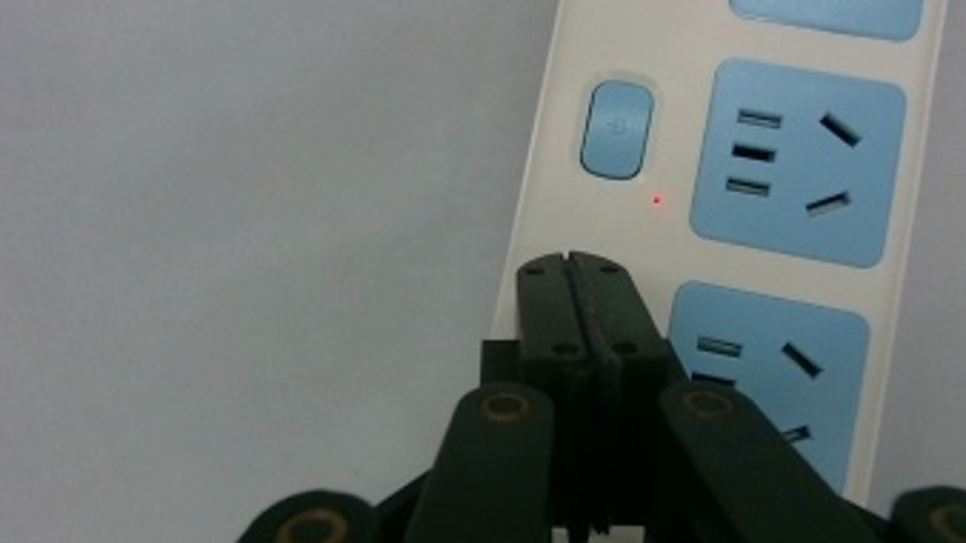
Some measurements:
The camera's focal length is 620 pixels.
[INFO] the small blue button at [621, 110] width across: 12 mm.
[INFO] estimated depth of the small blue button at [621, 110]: 116 mm.
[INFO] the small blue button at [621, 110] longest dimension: 18 mm.
